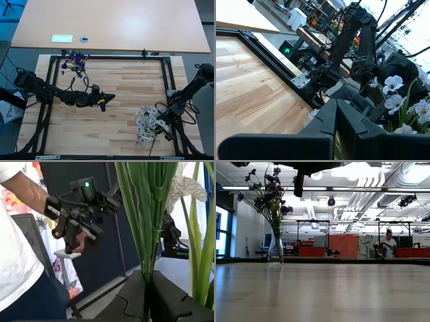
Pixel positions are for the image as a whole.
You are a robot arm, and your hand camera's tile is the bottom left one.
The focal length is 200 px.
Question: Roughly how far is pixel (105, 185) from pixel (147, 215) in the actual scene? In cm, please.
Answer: ~222.7cm.

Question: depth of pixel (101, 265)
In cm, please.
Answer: ~240.3cm.

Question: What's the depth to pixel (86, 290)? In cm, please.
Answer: ~224.6cm.

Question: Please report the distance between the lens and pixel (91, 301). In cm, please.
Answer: ~231.5cm.

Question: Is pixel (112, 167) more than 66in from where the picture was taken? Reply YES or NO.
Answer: YES.

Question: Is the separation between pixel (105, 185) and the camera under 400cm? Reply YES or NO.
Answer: YES.

